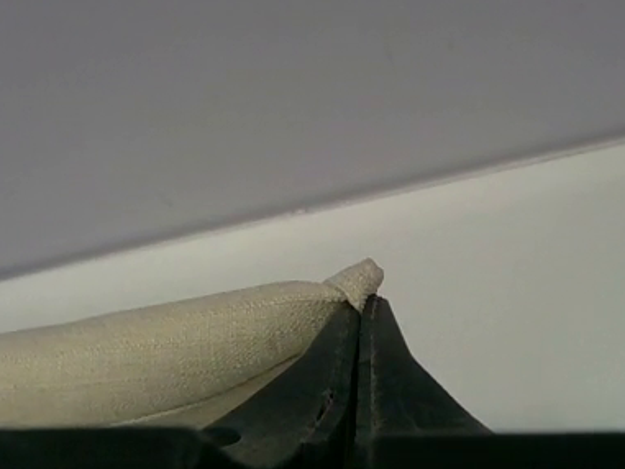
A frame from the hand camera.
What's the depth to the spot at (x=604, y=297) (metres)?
0.504 metres
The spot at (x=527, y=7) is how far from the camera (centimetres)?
42.0 centimetres
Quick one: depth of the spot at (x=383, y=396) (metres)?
0.088 metres
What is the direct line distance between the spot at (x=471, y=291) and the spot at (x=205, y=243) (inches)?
10.7 inches
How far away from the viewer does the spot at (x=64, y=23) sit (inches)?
16.7 inches
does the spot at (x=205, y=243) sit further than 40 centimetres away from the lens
yes
